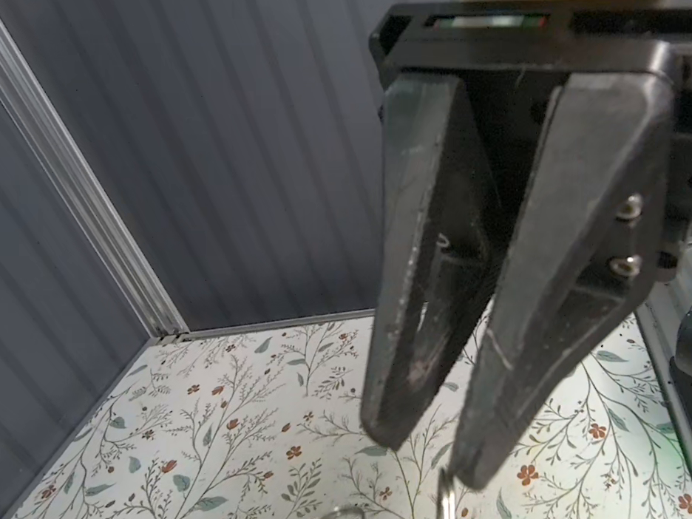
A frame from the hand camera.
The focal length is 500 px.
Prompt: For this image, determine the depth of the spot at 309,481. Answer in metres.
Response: 0.509 m

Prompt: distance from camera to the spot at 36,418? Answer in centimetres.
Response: 71.4 cm

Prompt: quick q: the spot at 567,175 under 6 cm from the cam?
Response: No

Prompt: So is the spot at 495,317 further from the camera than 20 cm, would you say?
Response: No

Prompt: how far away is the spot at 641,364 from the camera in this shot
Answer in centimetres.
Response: 46.2 cm

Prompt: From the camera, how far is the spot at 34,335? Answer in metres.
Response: 0.727 m

